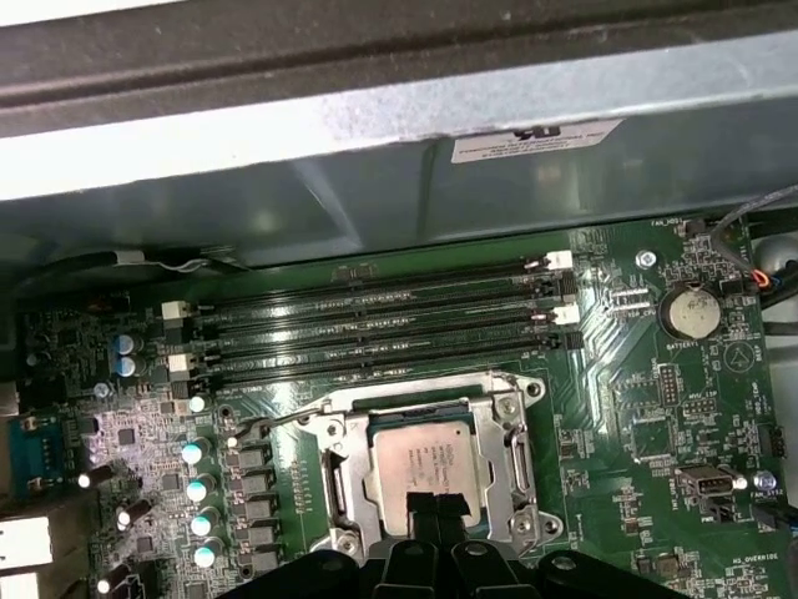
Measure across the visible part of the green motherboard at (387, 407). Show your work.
Physical size: about 29.4 cm
Edge pixels: (24, 407), (772, 407)
Size in the image = 772 - 24 = 748 px
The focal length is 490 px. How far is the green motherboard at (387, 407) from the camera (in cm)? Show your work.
Distance = focal length * physical size / size in the image = 490 * 29.4 / 748 = 19.3 cm
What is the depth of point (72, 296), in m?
0.205
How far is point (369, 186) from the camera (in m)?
0.108
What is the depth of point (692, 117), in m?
0.091
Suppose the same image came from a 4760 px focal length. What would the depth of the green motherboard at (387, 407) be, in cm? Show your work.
Distance = focal length * physical size / size in the image = 4760 * 29.4 / 748 = 187.1 cm
